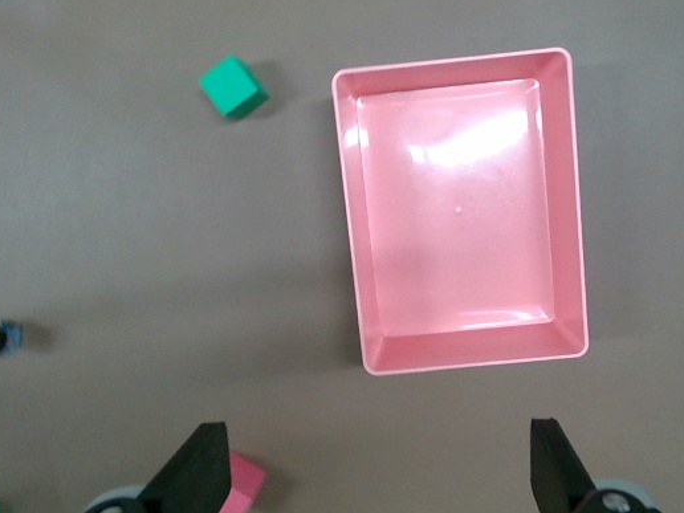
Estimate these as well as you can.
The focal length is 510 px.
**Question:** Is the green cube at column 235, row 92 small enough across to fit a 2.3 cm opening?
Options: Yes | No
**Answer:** No

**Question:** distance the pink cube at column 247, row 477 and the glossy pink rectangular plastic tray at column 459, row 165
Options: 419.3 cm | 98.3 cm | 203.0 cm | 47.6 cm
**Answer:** 47.6 cm

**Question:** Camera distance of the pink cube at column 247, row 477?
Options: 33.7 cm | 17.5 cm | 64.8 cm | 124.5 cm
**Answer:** 64.8 cm

